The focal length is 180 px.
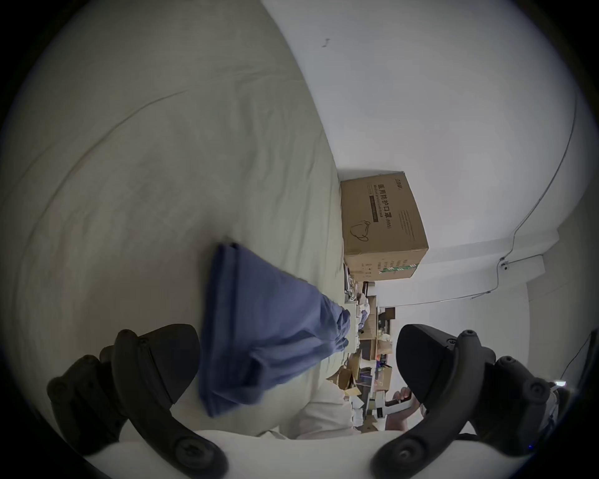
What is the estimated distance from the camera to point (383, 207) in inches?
39.69

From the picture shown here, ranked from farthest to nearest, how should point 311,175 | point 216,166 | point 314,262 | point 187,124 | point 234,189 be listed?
point 311,175 → point 314,262 → point 234,189 → point 216,166 → point 187,124

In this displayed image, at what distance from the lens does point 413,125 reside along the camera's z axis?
75.1 centimetres

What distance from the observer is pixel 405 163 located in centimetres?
100.5

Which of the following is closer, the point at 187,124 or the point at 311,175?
the point at 187,124

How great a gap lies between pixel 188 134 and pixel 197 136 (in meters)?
0.011

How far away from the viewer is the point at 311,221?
41.6 centimetres

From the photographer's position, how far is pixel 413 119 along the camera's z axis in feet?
2.354

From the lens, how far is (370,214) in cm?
101.7

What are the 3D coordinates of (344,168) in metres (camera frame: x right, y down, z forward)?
(0.308, -0.498, 1.137)

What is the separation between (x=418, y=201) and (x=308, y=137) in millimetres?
1292

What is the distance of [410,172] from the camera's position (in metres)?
1.063

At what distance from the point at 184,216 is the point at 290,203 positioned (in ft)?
0.694

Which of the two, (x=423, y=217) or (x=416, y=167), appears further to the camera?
(x=423, y=217)

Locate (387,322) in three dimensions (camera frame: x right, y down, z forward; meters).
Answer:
(1.596, 1.518, 2.775)

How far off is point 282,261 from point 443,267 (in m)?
3.339

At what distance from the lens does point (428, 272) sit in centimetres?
260.7

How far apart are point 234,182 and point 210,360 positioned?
0.172m

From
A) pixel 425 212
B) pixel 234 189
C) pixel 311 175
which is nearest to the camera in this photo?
pixel 234 189

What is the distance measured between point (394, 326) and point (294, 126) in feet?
11.343

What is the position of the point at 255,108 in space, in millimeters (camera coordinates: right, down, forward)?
(-68, -201, 216)

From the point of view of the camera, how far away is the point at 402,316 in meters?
2.734

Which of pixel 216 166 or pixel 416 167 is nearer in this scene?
pixel 216 166
